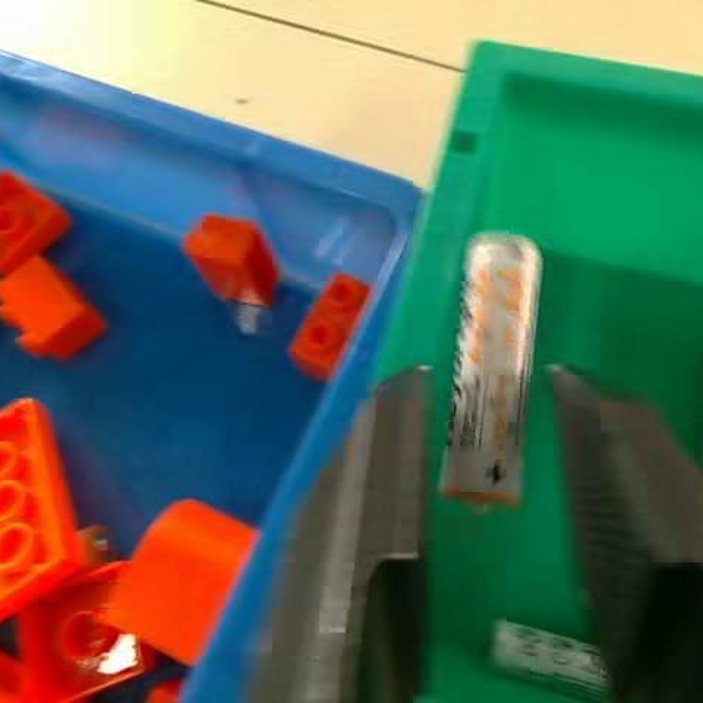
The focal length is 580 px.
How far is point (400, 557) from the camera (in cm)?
5.9
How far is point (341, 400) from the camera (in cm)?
13.5
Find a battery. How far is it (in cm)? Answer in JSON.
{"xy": [482, 467], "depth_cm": 11.3}
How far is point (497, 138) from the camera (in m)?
0.148
